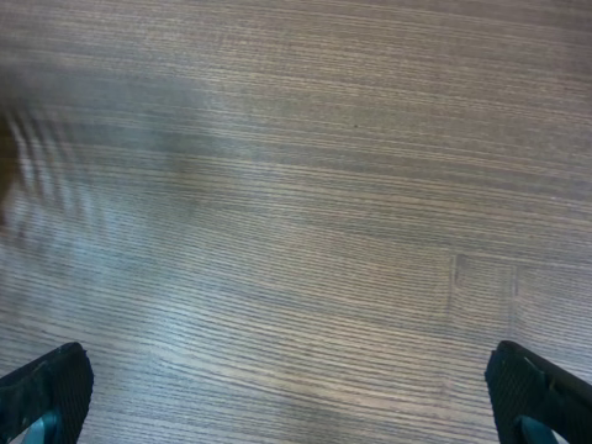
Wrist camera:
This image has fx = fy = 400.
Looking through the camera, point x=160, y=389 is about 22 cm away.
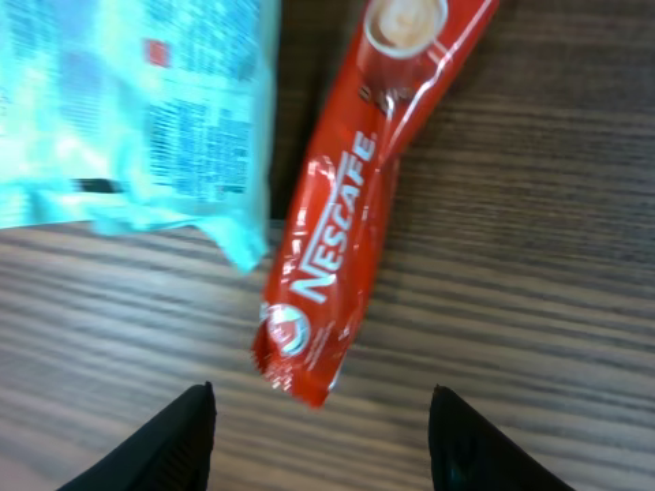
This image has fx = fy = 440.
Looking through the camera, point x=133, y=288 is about 15 cm away.
